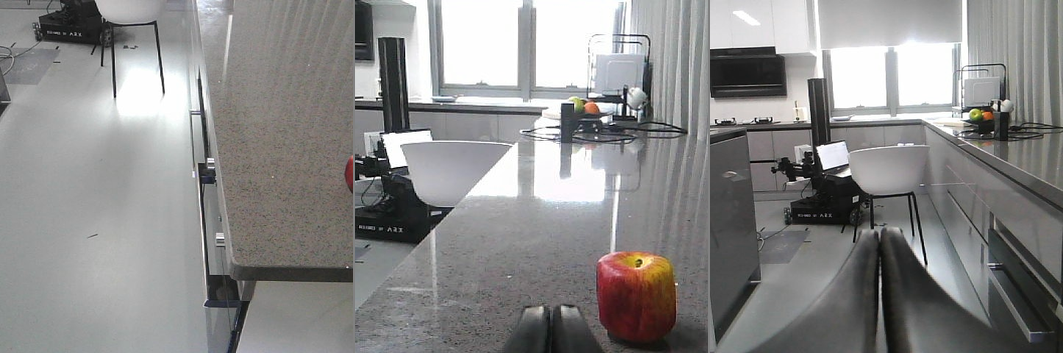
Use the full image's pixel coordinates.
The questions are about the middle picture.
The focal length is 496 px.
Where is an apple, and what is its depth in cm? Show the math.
Location: (638, 298)
Endpoints: (636, 252), (636, 343)
Span in pixels = 343 - 252 = 91 px
Physical span: about 7.6 cm
Distance = focal length * physical span / span in pixels = 496 * 7.6 / 91 = 41.4 cm
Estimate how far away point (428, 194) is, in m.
2.609
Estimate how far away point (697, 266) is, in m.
0.583
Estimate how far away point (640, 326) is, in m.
0.393
